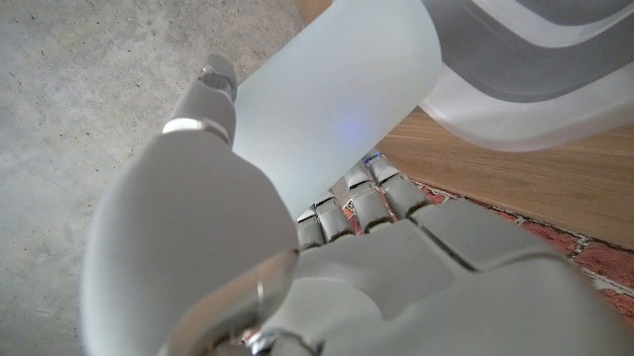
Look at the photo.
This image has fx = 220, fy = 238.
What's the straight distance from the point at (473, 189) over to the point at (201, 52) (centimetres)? 83.1 centimetres
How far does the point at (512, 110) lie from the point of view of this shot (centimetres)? 18.3 centimetres
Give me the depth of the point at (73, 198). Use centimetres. 64.2 centimetres
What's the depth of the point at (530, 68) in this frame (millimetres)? 189 millimetres
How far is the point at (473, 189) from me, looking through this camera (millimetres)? 544 millimetres
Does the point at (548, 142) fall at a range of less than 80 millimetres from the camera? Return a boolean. false
